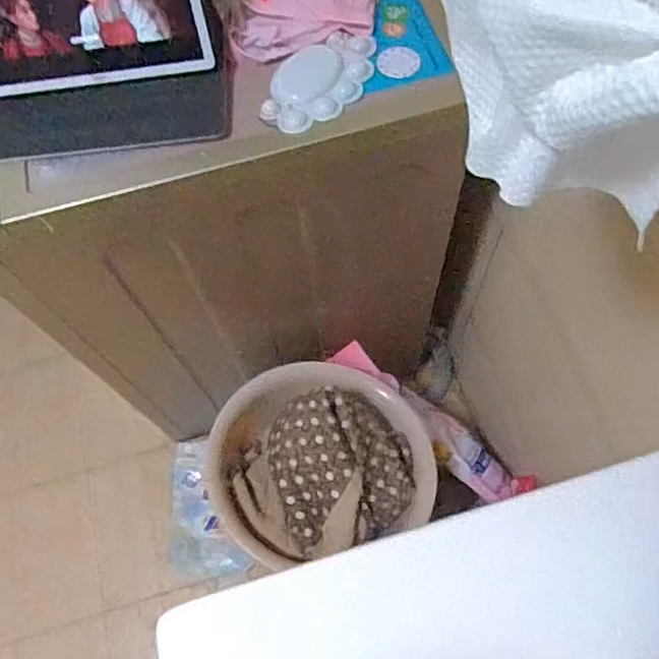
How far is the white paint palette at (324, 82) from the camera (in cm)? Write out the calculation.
Opposite edges: (259, 109), (375, 51)
Actual size ≈ 13.9 cm
Size in pixels = sqrt((375 - 259)^2 + (109 - 51)^2) = 130 px
Focal length ≈ 590 px
Distance from the camera = focal length * actual size / size in pixels = 590 * 13.9 / 130 = 63.1 cm
